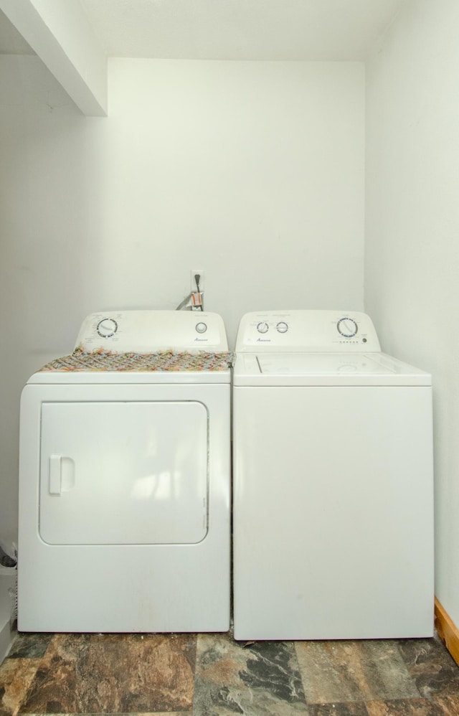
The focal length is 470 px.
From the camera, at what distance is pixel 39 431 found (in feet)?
4.79

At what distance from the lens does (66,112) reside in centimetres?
217

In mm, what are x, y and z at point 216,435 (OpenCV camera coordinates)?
(-41, 238, 1453)

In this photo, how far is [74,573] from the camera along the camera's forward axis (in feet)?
4.76

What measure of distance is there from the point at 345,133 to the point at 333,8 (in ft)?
1.73

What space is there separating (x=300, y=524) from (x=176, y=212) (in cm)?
149

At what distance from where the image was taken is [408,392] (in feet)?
4.65

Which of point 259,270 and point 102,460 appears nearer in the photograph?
point 102,460

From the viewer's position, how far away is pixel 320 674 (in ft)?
4.29

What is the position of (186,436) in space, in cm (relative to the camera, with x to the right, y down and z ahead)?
(-13, 24, 145)

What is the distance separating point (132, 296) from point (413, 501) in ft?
4.85

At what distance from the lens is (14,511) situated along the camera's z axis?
2223 mm

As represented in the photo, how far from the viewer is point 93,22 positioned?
187 cm

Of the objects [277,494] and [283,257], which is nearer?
[277,494]

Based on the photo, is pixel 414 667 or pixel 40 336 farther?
pixel 40 336

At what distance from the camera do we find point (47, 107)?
2.16m

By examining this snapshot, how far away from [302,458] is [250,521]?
25cm

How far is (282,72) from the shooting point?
2.18 meters

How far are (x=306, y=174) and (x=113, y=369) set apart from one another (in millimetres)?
1347

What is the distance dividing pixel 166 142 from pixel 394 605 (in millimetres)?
2053

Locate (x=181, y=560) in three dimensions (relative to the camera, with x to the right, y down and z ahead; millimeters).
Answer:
(-148, 619, 1450)
